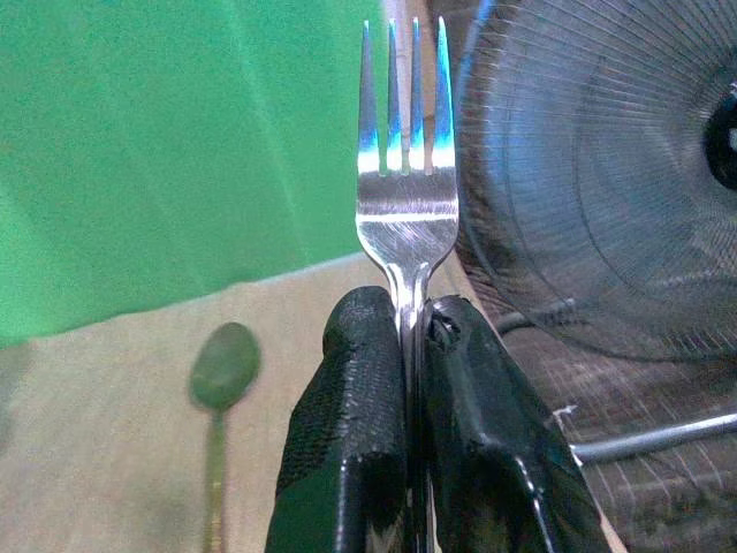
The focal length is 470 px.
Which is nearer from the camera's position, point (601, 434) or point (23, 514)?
point (23, 514)

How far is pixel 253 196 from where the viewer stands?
1.042ft

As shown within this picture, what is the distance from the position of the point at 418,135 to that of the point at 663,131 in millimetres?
328

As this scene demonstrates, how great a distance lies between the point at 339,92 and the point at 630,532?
499 millimetres

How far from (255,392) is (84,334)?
0.575 ft

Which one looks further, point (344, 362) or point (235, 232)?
point (235, 232)

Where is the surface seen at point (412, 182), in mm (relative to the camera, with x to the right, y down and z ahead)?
(11, -24, 118)

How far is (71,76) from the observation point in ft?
0.85

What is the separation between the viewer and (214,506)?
22.6cm

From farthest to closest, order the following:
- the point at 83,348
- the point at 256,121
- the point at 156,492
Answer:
the point at 83,348, the point at 256,121, the point at 156,492

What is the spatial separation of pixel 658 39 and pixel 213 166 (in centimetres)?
32.8

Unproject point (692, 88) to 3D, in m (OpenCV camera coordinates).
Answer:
(0.241, -0.141, 0.347)

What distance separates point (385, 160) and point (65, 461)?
0.887ft

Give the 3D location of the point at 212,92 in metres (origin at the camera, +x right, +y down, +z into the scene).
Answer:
(-0.093, -0.108, 0.275)

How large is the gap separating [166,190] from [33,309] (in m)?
0.14

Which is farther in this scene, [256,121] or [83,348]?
[83,348]

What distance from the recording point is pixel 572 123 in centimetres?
36.7

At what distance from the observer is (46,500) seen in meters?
0.25

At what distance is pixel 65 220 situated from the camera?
30.6 cm

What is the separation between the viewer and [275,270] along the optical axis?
0.35m

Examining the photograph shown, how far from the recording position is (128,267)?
33.4cm

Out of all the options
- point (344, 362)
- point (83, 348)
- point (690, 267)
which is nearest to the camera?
point (344, 362)

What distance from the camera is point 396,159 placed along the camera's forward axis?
12.2 centimetres
